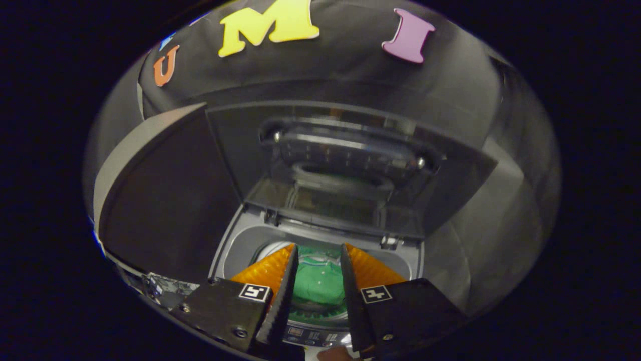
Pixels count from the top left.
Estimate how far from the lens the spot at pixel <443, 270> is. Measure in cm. 42.3 centimetres
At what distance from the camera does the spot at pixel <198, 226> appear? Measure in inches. 9.5 inches
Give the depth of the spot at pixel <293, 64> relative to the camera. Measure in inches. 14.4 inches
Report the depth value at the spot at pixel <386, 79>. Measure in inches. 15.4 inches
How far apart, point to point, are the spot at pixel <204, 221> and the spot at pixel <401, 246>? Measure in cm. 40.0 centimetres
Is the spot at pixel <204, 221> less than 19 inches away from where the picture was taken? Yes
